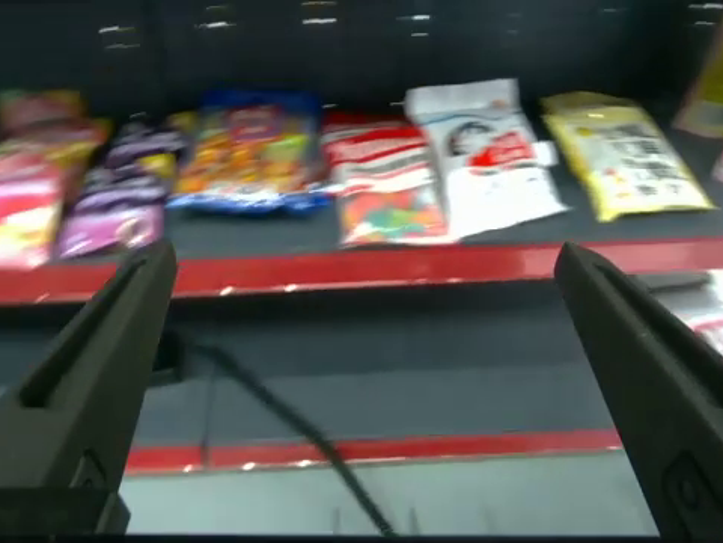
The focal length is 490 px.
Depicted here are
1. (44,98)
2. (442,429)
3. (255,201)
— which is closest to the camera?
(255,201)

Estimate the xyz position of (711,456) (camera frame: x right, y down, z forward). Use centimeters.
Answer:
(5.3, 2.8, 7.7)

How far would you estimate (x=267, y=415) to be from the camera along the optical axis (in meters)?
0.811

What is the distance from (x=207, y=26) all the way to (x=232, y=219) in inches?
10.79

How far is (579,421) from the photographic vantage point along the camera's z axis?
2.776 feet

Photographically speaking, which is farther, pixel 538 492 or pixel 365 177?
pixel 538 492

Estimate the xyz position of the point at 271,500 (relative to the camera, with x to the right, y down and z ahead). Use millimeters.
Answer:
(-147, 373, 792)

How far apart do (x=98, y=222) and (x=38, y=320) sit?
52.4cm

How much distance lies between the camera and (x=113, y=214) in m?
0.538

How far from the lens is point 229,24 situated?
63.3 centimetres

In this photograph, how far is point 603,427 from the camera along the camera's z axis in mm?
844

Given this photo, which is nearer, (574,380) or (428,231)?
(428,231)

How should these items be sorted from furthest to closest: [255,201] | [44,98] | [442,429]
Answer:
[442,429] > [44,98] > [255,201]

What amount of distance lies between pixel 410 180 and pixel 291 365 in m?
0.453

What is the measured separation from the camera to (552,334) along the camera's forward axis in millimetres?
957

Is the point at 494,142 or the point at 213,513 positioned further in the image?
the point at 213,513

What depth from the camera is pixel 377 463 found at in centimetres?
84.2

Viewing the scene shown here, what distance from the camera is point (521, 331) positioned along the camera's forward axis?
960mm

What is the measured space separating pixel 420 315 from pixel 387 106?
1.350 ft

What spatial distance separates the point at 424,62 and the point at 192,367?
0.624 metres

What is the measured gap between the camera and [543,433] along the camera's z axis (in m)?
0.833

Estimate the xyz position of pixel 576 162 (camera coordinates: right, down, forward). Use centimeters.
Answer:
(26.4, -13.5, 63.1)

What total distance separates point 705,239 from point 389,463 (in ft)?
1.853
